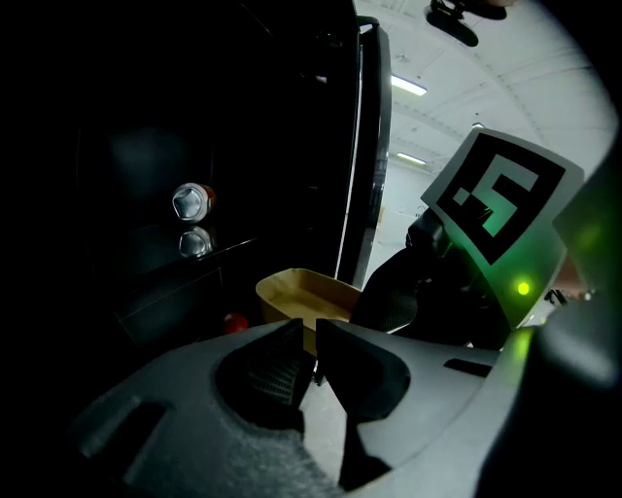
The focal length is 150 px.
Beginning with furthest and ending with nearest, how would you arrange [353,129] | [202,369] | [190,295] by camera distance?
[190,295] → [353,129] → [202,369]

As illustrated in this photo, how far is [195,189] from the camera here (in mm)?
178

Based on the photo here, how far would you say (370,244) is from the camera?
10.15 inches

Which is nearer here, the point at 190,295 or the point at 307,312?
the point at 307,312

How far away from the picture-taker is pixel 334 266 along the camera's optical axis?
0.266 m

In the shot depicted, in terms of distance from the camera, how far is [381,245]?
2.487 m

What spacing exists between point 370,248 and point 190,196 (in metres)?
0.313

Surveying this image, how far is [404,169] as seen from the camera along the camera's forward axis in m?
4.456

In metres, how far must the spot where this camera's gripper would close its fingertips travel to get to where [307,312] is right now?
0.116

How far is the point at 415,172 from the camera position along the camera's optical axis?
14.393ft

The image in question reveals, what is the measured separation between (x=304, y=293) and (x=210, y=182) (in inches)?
12.77

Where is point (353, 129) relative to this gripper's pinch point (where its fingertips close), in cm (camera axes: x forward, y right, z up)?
(7.3, 5.7, 23.6)

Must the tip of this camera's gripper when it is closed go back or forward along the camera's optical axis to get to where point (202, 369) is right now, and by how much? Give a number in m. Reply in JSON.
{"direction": "back", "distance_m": 0.077}

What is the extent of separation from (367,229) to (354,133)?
15.5 centimetres

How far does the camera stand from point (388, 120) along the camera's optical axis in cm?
18.0

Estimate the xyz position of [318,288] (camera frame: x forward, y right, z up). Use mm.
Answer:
(253, 13, -70)

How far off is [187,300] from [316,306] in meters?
0.322

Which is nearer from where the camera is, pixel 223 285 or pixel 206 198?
pixel 206 198

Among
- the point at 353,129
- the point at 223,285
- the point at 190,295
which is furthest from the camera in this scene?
the point at 223,285

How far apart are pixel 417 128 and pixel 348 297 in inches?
186.57

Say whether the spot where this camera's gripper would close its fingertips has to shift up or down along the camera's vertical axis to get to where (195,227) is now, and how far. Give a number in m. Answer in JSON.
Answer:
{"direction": "up", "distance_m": 0.089}

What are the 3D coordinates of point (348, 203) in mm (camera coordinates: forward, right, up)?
(229, 61, 74)

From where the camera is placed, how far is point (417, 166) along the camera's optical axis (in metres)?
4.283

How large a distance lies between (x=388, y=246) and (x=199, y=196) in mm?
2786

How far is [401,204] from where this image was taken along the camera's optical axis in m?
4.859

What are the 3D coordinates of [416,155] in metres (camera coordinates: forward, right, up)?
(3.983, 3.717, 3.307)
